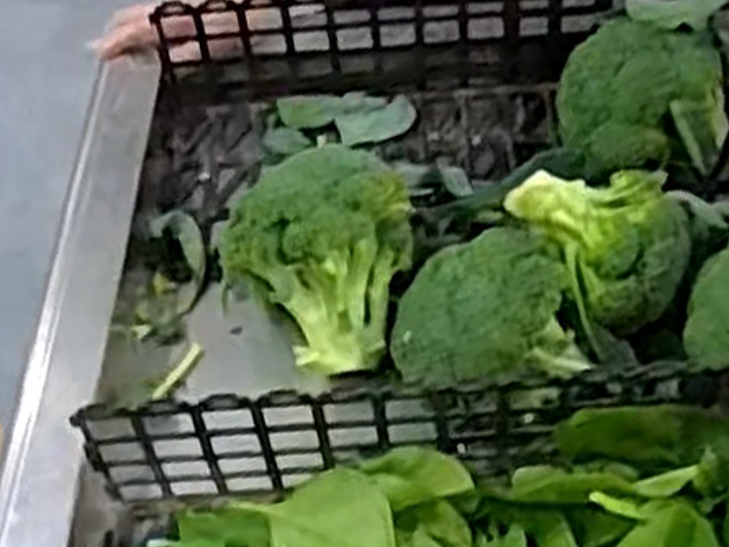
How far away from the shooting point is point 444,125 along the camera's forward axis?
3.365 feet

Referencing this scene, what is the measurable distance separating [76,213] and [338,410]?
0.297m

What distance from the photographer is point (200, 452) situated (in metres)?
0.742

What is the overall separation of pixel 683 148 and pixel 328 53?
11.84 inches

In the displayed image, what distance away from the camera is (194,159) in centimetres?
100.4

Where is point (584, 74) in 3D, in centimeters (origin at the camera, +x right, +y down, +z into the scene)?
(16.8, -15.3, 91.4)

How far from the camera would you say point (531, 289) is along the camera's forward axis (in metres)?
0.753

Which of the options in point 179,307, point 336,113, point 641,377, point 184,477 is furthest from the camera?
point 336,113

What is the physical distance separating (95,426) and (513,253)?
0.284m

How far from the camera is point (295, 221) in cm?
80.0

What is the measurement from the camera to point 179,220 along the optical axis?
0.940 m

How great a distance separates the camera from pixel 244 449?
74.6cm

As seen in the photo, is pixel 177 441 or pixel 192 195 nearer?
pixel 177 441

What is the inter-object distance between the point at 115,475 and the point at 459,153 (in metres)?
0.388

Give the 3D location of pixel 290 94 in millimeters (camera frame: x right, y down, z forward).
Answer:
(-64, -155, 1024)

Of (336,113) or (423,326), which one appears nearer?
(423,326)

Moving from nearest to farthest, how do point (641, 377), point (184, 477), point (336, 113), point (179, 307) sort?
point (641, 377), point (184, 477), point (179, 307), point (336, 113)

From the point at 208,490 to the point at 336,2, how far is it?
430mm

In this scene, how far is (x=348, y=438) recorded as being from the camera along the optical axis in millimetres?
729

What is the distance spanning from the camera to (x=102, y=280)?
2.791ft

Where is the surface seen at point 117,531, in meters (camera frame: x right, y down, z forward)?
(-0.162, 0.169, 0.773)

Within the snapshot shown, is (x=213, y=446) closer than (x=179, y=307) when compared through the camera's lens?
Yes

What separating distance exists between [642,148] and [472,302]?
23.4 cm
